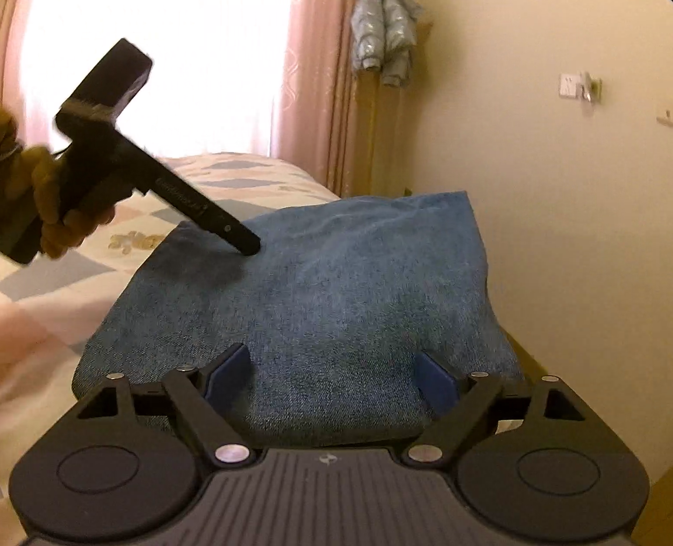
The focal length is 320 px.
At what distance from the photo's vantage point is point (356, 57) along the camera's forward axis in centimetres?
126.9

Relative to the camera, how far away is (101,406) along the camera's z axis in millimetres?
68

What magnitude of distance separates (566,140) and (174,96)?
1.737 metres

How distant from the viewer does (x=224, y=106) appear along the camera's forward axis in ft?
4.855

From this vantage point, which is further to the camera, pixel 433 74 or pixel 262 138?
pixel 262 138

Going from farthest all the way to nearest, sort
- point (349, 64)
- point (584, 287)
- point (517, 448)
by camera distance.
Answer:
point (349, 64) > point (584, 287) > point (517, 448)

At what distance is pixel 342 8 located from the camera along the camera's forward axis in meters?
1.300

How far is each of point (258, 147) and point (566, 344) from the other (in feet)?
5.437

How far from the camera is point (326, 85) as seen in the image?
4.929 feet

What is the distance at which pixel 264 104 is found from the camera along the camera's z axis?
1538 mm

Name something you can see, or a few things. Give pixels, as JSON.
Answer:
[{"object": "folded blue denim garment", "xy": [333, 295]}]

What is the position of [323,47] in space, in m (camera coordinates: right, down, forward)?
(-0.064, -1.188, 1.419)

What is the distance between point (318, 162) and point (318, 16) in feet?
2.765

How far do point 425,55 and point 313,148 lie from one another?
2.630 feet

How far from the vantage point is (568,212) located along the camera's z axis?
2.601ft

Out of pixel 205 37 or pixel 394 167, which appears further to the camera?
pixel 394 167

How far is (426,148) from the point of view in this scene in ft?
4.941

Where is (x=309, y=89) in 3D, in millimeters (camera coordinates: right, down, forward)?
(-142, -977, 1530)
